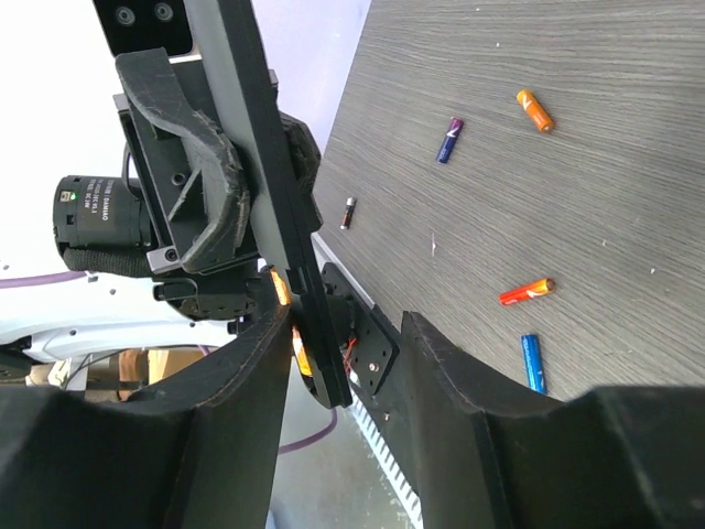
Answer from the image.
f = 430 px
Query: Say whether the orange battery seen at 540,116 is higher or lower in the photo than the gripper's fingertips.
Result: higher
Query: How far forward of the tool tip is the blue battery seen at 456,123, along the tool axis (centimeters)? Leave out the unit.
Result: 27.5
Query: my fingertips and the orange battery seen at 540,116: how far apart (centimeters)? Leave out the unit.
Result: 25.4
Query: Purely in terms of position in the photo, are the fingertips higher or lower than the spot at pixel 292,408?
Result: higher
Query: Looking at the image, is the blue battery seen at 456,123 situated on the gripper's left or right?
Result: right
